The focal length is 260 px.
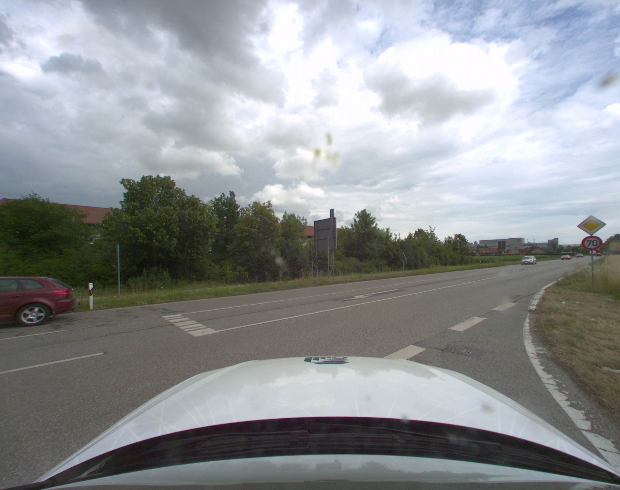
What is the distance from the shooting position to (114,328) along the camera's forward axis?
709cm

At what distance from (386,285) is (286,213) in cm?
2223

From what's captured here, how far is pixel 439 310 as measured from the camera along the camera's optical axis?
24.1ft

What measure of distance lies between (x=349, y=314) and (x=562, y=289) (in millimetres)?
9650

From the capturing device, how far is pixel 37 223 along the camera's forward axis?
69.4 feet

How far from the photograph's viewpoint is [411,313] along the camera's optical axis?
7113mm

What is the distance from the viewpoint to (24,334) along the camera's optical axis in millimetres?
6730

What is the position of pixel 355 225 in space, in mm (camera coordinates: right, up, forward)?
(6205, 2625, 35422)

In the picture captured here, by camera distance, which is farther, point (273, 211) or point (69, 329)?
point (273, 211)

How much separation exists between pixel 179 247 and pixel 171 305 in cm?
1026

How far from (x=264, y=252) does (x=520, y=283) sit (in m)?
18.6

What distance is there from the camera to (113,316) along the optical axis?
879 centimetres

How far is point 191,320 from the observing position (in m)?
7.53

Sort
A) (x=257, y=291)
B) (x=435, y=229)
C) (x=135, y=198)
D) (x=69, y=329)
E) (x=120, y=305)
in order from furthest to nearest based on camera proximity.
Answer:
(x=435, y=229), (x=135, y=198), (x=257, y=291), (x=120, y=305), (x=69, y=329)

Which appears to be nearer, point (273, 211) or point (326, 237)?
point (326, 237)

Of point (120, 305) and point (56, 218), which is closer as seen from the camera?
point (120, 305)

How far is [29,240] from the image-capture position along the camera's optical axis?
20.4m

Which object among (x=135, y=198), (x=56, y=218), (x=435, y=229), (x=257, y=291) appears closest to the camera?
(x=257, y=291)

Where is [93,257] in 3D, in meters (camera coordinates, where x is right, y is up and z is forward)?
(-16.82, -0.97, 21.44)

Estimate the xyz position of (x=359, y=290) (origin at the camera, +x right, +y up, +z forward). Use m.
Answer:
(2.67, -2.40, 14.03)

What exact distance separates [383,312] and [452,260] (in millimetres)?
46839

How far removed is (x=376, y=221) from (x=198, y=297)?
89.9 feet

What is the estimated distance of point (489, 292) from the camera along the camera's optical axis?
36.1 ft
